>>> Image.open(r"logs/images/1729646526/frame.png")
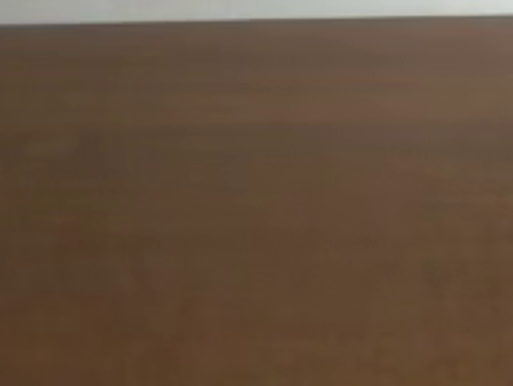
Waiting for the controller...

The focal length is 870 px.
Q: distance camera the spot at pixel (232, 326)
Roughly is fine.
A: Its depth is about 37 cm.
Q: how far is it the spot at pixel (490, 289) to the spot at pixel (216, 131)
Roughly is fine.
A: 20 cm or so.
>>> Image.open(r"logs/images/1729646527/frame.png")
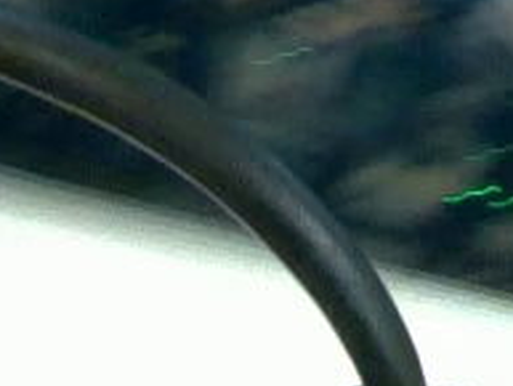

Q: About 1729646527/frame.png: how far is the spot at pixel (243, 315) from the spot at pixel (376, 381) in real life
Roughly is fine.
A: Straight line: 48 cm.
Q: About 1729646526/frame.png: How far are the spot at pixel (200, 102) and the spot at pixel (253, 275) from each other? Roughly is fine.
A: I get 17 cm.
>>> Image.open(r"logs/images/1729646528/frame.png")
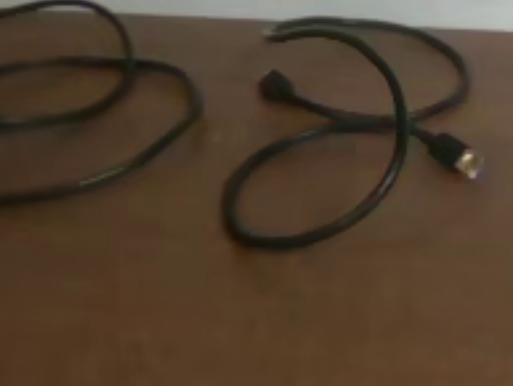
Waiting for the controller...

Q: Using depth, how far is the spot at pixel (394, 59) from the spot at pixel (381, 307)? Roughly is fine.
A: Best guess: 25 cm.
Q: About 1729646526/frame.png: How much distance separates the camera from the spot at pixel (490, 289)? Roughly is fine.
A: That's 36 cm.
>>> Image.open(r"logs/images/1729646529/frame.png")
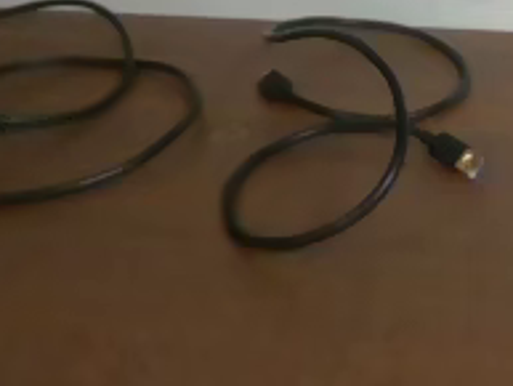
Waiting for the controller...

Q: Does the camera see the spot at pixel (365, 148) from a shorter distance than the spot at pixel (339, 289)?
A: nope
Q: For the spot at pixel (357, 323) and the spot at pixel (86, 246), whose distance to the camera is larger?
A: The spot at pixel (86, 246) is the more distant one.
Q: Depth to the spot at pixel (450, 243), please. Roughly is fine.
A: About 40 cm from the camera.
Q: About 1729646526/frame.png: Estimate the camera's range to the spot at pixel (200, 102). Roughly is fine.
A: I'd estimate 53 cm.
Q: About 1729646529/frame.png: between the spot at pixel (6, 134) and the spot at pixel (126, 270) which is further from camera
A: That would be the spot at pixel (6, 134).
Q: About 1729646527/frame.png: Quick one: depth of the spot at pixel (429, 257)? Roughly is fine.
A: 59 cm, roughly.
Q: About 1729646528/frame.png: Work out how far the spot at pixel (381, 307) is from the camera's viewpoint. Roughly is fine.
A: Close to 37 cm.
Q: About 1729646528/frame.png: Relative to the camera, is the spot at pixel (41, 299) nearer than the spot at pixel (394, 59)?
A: yep
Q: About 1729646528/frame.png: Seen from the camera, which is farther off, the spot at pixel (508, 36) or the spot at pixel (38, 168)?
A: The more distant is the spot at pixel (508, 36).
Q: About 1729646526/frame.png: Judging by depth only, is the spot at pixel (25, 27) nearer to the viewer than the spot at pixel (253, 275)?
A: nope
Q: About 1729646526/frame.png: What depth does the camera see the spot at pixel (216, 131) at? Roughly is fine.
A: Roughly 50 cm.
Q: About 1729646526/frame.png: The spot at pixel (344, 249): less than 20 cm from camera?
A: nope
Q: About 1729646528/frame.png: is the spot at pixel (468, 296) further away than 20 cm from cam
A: yep
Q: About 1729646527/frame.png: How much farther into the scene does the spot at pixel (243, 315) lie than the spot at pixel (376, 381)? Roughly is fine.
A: It's 48 cm deeper.
